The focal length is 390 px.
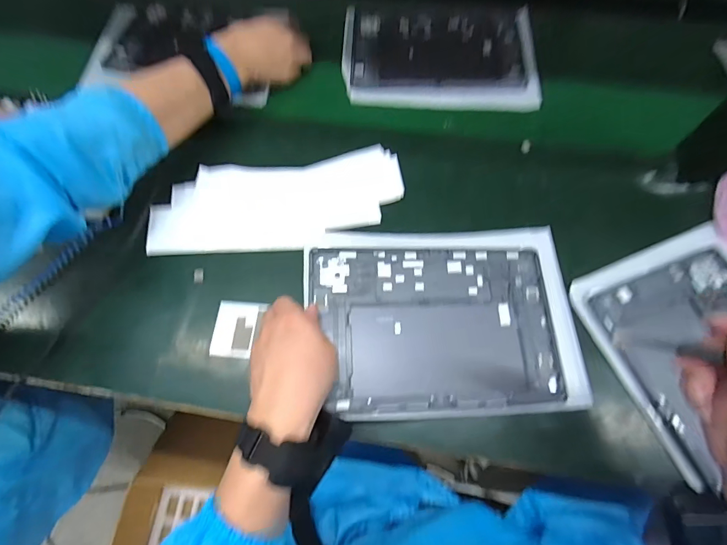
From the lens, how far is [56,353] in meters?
0.422

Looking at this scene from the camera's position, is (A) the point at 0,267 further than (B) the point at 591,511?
No

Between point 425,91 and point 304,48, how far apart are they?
191mm

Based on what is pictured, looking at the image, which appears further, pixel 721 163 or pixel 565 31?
pixel 565 31

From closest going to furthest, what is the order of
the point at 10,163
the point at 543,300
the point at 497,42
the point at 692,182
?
1. the point at 10,163
2. the point at 543,300
3. the point at 692,182
4. the point at 497,42

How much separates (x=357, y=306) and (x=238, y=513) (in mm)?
205

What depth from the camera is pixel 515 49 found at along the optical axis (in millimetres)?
594

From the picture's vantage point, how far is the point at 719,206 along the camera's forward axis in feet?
1.491

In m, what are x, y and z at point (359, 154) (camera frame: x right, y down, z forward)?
(-0.005, -0.156, 0.517)

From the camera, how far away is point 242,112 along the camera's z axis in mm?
557

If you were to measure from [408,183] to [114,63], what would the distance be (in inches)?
19.96

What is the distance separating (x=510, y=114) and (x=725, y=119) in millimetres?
231

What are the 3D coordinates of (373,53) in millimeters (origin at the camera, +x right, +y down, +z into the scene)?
(15, -337, 602)

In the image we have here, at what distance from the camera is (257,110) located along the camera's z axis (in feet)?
1.843

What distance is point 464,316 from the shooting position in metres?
0.408

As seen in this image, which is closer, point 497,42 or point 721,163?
point 721,163

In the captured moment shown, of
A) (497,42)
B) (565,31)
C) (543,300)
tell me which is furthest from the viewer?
(565,31)

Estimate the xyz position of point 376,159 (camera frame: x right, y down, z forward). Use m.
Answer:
(0.018, -0.147, 0.508)

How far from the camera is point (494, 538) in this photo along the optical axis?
1.007 feet

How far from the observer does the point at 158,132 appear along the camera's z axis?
16.81 inches

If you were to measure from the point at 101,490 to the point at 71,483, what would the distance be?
485 mm

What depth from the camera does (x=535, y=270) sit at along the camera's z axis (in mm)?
431

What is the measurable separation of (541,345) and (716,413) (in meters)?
0.157
